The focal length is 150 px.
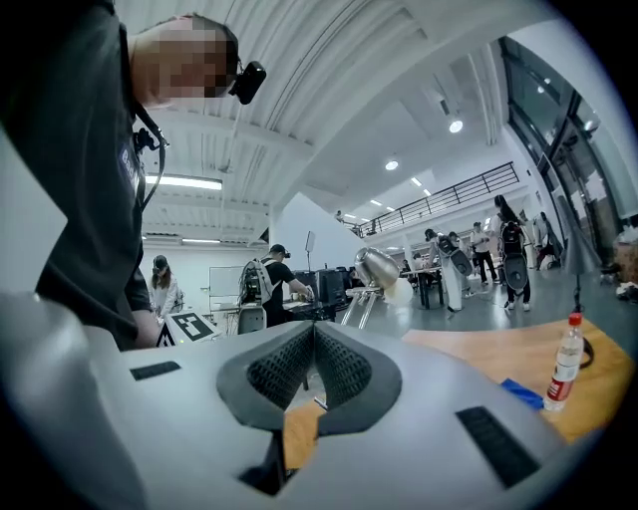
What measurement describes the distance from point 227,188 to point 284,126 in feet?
5.582

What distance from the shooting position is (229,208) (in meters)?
2.965

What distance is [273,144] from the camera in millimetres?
1589

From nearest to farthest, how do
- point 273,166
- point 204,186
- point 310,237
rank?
point 204,186, point 273,166, point 310,237

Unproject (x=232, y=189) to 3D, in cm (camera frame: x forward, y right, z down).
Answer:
(257.0, -165.7, -122.3)

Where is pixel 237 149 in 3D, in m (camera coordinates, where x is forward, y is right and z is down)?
(1.699, -1.113, -1.423)

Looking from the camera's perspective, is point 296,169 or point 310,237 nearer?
point 296,169

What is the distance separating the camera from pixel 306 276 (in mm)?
3374

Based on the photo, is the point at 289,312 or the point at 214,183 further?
the point at 214,183

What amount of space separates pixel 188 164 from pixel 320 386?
3.458m

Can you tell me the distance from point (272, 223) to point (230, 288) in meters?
2.818

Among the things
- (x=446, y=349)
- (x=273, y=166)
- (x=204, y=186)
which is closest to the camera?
(x=446, y=349)

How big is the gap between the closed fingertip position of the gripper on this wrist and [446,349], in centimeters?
79.4

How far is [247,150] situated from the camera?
5.766ft

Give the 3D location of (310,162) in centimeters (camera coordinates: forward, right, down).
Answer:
(189.4, -10.9, -123.9)

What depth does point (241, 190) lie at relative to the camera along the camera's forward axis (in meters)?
2.661

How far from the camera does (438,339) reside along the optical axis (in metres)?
0.596

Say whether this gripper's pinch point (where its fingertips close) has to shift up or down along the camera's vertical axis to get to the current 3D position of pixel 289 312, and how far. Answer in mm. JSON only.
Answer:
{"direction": "down", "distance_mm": 559}

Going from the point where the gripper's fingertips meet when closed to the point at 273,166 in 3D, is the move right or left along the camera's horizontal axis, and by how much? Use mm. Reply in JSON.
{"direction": "left", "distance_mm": 712}

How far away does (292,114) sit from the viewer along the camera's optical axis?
1.335 metres

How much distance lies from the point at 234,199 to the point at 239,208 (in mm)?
235

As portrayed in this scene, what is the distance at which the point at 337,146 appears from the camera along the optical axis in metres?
1.639

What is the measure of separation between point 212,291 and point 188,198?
2890 mm

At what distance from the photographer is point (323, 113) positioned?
1.358 metres

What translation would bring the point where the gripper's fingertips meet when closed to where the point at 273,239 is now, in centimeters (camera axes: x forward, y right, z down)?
(306.9, -96.1, -34.0)

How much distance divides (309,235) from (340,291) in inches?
73.11
